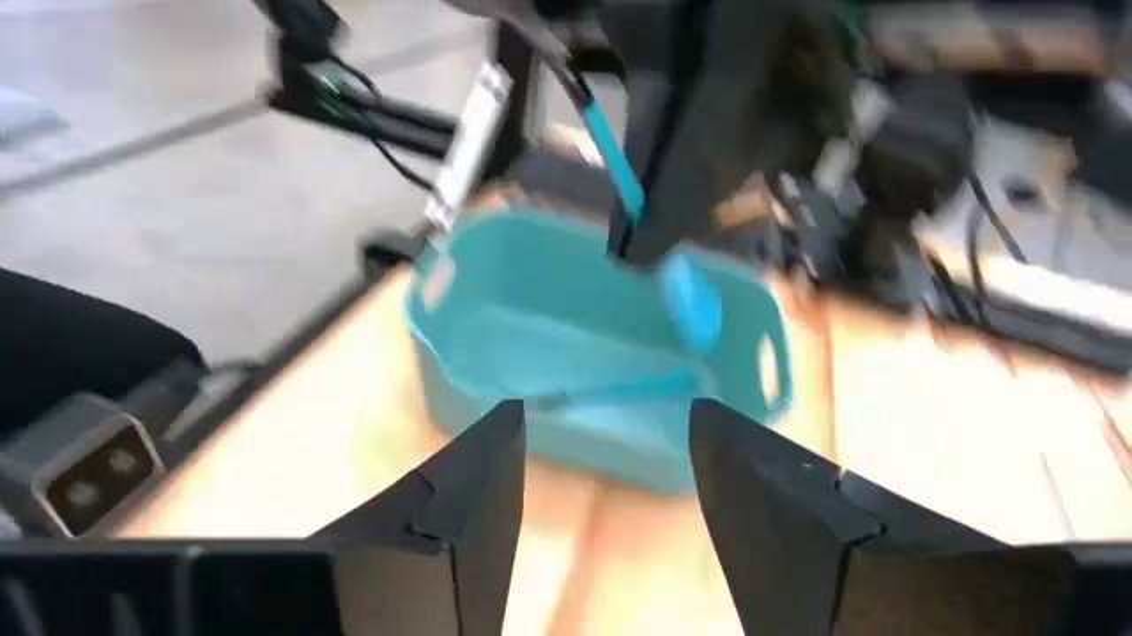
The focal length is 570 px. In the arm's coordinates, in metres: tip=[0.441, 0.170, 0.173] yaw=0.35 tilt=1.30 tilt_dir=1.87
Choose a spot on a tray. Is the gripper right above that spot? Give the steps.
Tray: pixel (529, 336)
Where the gripper would land: below the image
Error right in the image ≈ -0.004 m
Error up in the image ≈ 0.237 m
Image right, in the arm's axes = (cos(yaw), sin(yaw)) = (cos(0.35), sin(0.35)) = (0.939, 0.343)
Image up, in the arm's axes = (-sin(yaw), cos(yaw)) = (-0.343, 0.939)
Move = error right · image right + error up · image up = -0.004 · (0.939, 0.343) + 0.237 · (-0.343, 0.939) = (-0.085, 0.221) m
Goal = tip + move = (0.441, 0.170) + (-0.085, 0.221) = (0.356, 0.391) m
Length of the move = √((-0.085)² + 0.221²) = 0.237 m
Lined up (within 0.02 m)? 0.237 ≥ 0.02, so no
